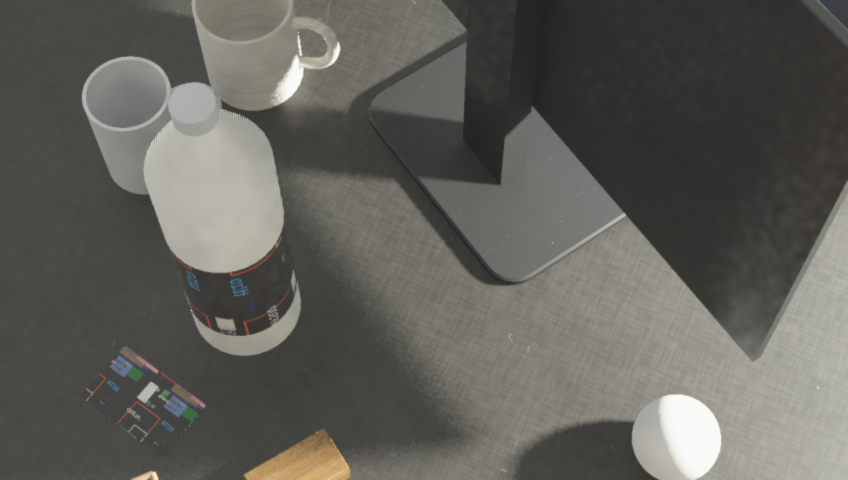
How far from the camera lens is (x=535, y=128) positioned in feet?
4.15

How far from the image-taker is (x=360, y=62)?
1.31 meters

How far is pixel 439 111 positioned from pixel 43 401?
16.17 inches

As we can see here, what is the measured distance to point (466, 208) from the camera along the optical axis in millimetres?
1230

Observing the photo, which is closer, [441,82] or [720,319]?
[720,319]

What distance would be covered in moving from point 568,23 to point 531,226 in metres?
0.25

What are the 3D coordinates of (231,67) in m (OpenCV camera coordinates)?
(-0.161, -0.144, 1.228)

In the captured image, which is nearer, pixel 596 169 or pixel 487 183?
pixel 596 169

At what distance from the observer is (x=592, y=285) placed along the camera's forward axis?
1209 mm

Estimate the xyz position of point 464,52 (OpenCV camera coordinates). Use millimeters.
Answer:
(36, -166, 1301)

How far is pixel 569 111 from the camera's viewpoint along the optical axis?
1100 millimetres

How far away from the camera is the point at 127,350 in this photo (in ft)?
3.88

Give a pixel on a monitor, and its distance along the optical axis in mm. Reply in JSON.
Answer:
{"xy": [650, 125], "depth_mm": 995}

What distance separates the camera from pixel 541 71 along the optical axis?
110.5 centimetres

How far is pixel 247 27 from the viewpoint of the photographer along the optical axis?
1312mm

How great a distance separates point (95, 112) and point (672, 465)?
21.31 inches

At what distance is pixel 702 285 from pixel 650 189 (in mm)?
80

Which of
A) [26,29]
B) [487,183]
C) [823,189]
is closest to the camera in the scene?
[823,189]
